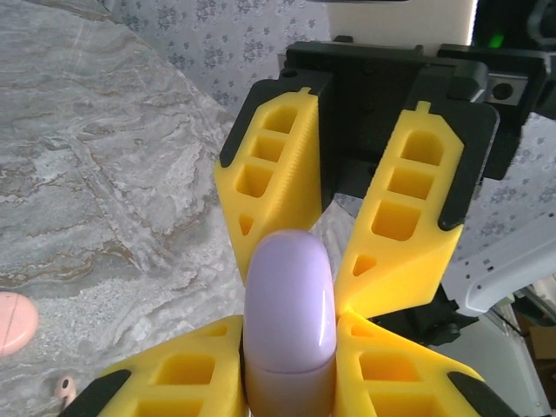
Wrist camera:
How much distance lies between the charging case seen at 289,313 and the lilac case seen at 291,287, point to point, in centimetres? Format: JSON
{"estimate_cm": 0.5}
Depth difference? point 32,396 vs. the charging case seen at 289,313. [centimetres] Format: JSON
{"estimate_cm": 18.4}
From the camera, how far is the lilac case seen at 291,287, in centimetres? Format: JSON
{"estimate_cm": 7.0}
Which one is deeper in the image, point 528,302 or point 446,122? Format: JSON
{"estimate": "point 528,302"}
How far from the camera would you say point 366,254 is, in centimetres? Format: JSON
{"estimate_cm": 8.8}
Less than 91cm between the lens and point 201,303? Format: JSON
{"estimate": true}
Please determine how far apart point 201,303 and point 528,302 are. [centimetres] Format: JSON
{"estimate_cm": 137.9}
How far into the scene is point 287,26, counting from the camera, in centimetres? Format: JSON
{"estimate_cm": 63.2}
